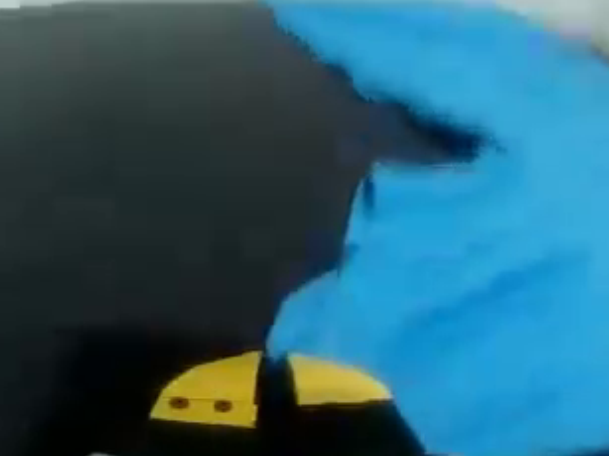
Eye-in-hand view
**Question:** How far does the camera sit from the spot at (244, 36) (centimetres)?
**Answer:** Roughly 34.3 centimeters.

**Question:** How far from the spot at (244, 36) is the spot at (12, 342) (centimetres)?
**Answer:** Roughly 31.5 centimeters.

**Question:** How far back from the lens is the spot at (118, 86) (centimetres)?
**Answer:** Roughly 24.9 centimeters.

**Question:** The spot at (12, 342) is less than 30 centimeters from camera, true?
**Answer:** Yep.

